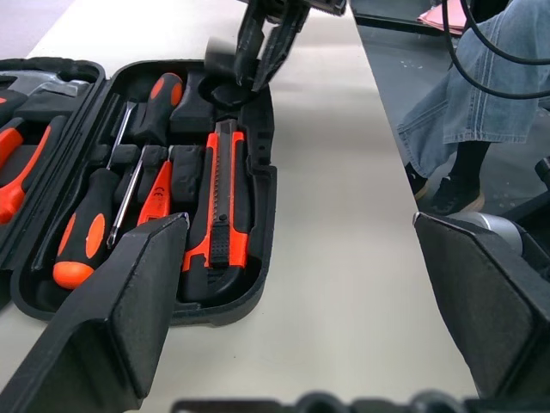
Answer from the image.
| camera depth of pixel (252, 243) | 203mm |
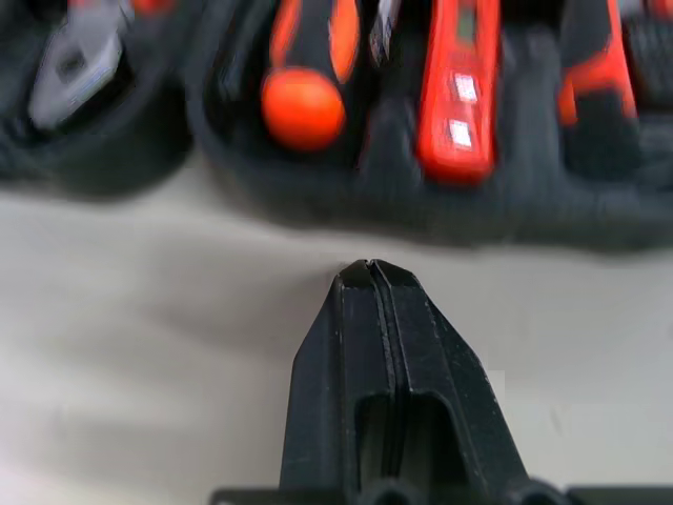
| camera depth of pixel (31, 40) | 120mm |
